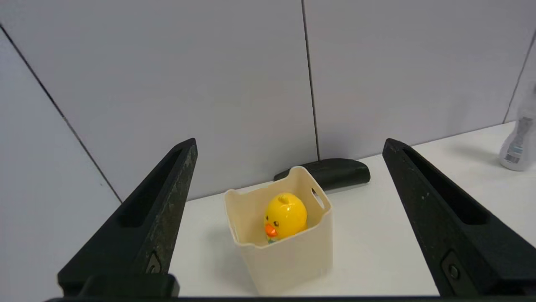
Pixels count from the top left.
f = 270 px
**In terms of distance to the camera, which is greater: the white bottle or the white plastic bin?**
the white bottle

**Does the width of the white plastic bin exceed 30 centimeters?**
no

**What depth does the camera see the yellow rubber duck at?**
33.3 centimeters

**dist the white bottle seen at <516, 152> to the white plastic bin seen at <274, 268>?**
44.6 centimeters

